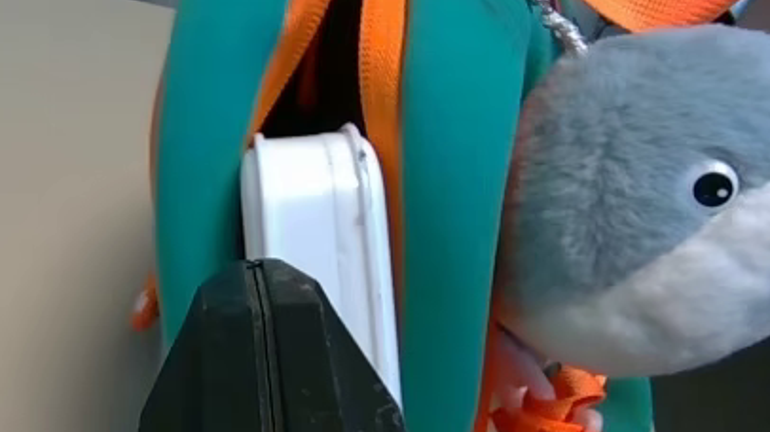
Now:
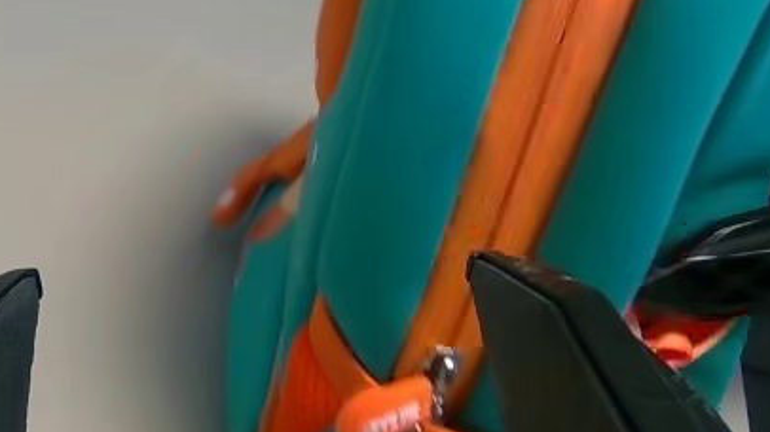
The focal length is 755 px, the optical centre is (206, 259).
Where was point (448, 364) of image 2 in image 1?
out of view
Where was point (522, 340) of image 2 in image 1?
on the gripper
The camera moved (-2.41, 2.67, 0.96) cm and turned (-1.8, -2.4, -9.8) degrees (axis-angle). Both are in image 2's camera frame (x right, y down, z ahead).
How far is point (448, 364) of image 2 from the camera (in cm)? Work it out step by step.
Match in image 1: out of view, so can't triangulate
Depth by eye ≈ 18.6 cm
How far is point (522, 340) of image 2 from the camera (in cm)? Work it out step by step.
Match in image 1: it moves with the camera, so can't triangulate
Depth by eye ≈ 10.7 cm
